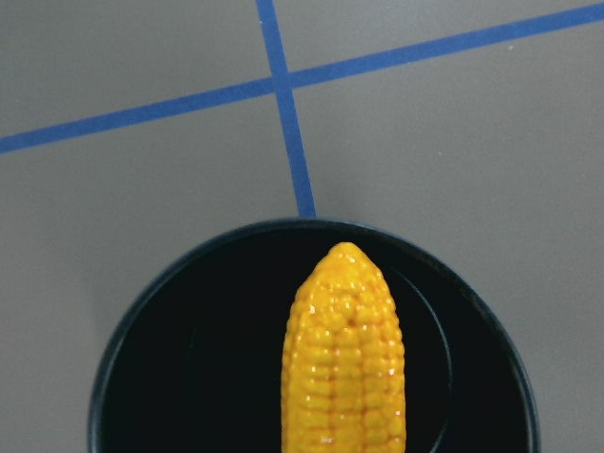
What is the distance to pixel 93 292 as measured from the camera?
0.880 ft

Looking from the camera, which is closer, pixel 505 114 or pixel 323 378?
pixel 323 378

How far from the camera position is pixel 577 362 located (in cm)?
24.7

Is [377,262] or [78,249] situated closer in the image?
[377,262]

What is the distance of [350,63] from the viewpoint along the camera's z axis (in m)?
0.260

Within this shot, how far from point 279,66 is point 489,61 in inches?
4.84

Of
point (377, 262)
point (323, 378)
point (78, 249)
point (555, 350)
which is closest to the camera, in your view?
point (323, 378)

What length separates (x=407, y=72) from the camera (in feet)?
0.845

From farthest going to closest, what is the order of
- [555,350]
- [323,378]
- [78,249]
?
[78,249], [555,350], [323,378]

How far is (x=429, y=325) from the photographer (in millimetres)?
238

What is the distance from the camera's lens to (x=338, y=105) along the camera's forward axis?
10.24 inches

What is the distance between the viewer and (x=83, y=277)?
0.269m

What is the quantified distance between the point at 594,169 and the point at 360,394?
19.7 centimetres

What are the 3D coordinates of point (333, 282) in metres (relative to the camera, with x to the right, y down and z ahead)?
(0.011, 0.020, 0.158)

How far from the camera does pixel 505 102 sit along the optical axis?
253mm

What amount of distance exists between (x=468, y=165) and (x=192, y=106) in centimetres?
16.8

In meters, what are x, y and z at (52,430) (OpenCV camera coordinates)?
(-0.153, 0.125, 0.268)

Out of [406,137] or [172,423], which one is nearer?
[172,423]

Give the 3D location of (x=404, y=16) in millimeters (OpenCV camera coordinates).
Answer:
(60, -124, 258)

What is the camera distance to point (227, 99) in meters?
0.265

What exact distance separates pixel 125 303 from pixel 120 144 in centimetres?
9.7

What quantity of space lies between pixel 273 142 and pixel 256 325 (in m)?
0.107

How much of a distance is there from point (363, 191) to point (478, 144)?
0.071 meters
